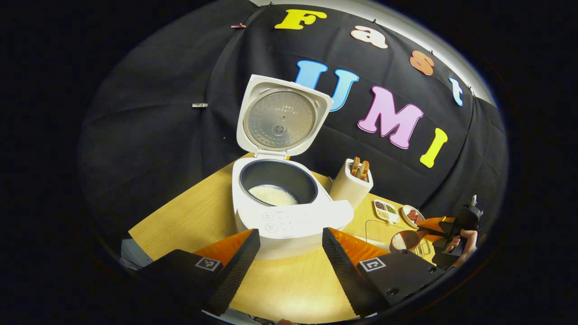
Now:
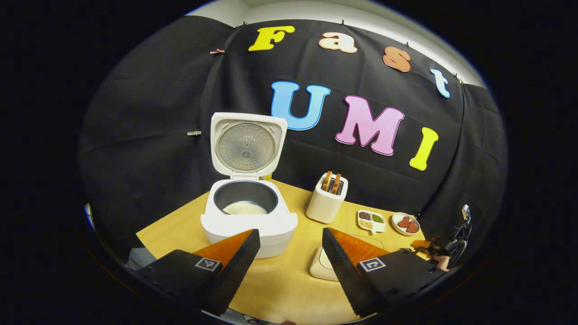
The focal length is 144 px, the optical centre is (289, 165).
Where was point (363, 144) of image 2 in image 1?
[383, 134]
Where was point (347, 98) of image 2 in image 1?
[374, 88]
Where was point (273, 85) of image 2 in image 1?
[300, 63]
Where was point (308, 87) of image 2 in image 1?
[336, 71]
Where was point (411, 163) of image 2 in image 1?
[421, 159]
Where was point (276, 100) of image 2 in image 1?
[300, 79]
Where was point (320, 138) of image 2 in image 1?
[343, 123]
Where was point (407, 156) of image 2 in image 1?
[419, 152]
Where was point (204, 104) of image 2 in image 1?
[216, 76]
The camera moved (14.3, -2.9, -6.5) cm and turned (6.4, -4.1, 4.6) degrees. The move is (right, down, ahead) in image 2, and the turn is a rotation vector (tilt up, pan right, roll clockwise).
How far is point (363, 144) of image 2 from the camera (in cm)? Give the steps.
In image 1: (383, 134)
Lens distortion: too large to triangulate
Depth ≈ 68.0 cm
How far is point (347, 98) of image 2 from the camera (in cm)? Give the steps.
In image 1: (374, 88)
Lens distortion: too large to triangulate
Depth ≈ 63.0 cm
